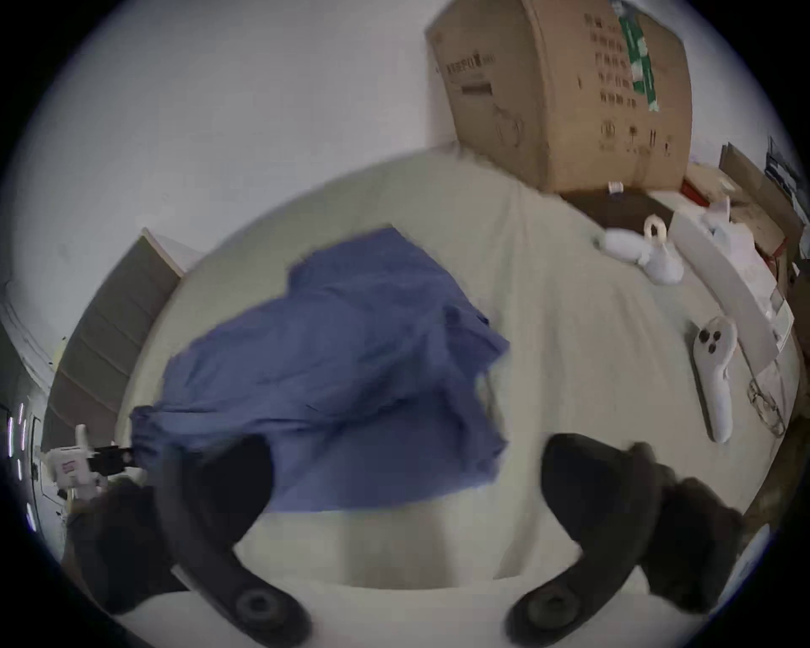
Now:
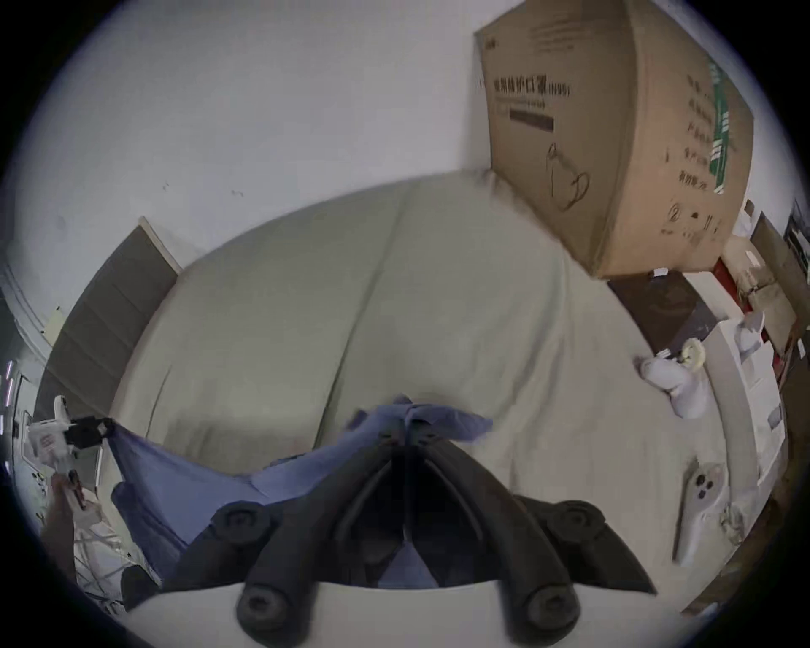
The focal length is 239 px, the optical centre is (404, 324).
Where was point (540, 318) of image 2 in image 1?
[495, 224]
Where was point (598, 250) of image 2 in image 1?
[544, 172]
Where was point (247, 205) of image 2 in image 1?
[242, 203]
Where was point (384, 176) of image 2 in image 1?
[364, 161]
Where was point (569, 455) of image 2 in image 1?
[538, 311]
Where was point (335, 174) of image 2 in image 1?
[319, 164]
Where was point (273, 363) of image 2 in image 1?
[272, 298]
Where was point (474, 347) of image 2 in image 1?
[438, 248]
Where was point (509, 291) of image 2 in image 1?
[468, 212]
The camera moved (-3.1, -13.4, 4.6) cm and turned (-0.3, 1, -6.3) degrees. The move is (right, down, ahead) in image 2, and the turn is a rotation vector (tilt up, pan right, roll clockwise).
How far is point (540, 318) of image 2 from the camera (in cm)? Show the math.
Same point in image 1: (495, 224)
Lens distortion: too large to triangulate
Estimated depth ≈ 29.0 cm
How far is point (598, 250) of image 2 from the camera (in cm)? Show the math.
Same point in image 1: (544, 172)
Lens distortion: too large to triangulate
Estimated depth ≈ 28.8 cm
